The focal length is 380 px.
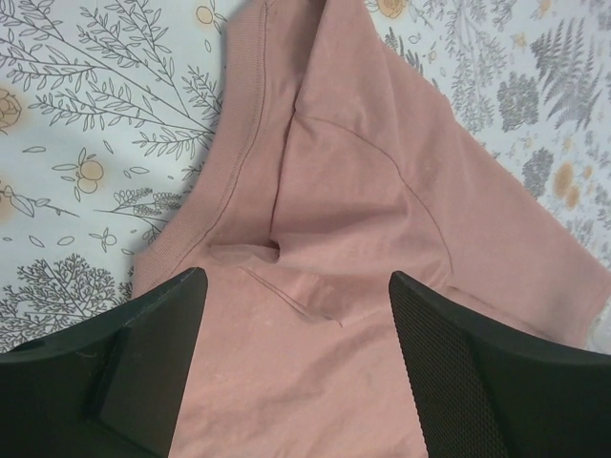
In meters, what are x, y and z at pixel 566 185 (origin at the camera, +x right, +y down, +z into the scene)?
(0.314, -0.055, 0.432)

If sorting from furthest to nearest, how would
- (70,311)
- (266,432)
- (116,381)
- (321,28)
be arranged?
(266,432) → (321,28) → (70,311) → (116,381)

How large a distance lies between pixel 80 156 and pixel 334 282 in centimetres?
18.0

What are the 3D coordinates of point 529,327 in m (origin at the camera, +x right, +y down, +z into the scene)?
(0.296, 0.122, 0.474)

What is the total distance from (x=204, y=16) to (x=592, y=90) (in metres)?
0.434

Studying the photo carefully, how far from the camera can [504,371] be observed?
6.5cm

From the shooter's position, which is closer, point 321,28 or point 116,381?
point 116,381

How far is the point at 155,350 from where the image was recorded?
99mm

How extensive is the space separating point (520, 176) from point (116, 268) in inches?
14.85

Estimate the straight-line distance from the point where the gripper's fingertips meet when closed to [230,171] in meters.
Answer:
0.096

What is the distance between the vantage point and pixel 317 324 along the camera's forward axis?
28.5 cm

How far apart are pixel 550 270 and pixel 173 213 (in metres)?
0.466

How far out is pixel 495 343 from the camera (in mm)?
75

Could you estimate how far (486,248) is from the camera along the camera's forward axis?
14.84 inches

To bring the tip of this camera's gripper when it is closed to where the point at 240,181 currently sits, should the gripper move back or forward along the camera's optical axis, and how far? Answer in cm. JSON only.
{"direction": "forward", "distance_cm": 7.4}

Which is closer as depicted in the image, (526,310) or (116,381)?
(116,381)

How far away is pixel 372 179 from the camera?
277 millimetres

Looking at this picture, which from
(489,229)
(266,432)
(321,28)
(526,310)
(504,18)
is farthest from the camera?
(526,310)

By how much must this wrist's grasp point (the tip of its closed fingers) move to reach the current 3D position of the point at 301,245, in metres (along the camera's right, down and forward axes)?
(0.003, -0.010, 0.076)

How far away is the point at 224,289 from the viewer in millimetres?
237

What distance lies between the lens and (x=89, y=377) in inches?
2.72

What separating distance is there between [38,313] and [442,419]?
0.191m

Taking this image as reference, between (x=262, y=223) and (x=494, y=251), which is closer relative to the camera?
(x=262, y=223)

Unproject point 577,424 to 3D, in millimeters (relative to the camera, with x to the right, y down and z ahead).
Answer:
(40, 27, 53)

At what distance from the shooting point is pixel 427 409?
0.104m

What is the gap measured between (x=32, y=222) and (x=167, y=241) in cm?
6.3

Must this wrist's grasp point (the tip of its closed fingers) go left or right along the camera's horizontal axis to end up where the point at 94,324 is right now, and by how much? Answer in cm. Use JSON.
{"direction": "left", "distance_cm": 4.7}
